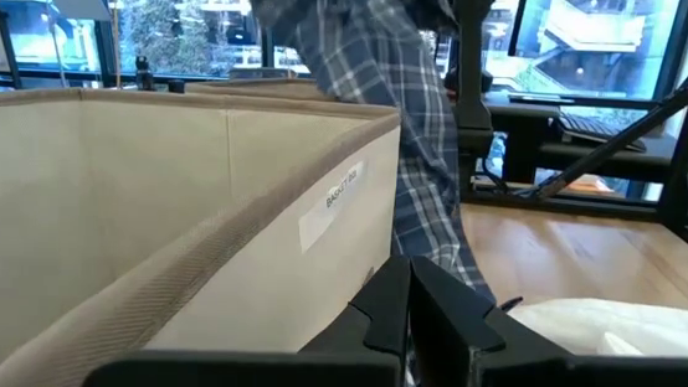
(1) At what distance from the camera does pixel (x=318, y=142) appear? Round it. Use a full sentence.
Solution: Pixel (x=318, y=142) is at a depth of 31 cm.
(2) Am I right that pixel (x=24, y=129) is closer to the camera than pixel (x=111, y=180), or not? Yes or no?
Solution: Yes.
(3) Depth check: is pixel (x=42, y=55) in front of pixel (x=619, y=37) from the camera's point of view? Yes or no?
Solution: No.
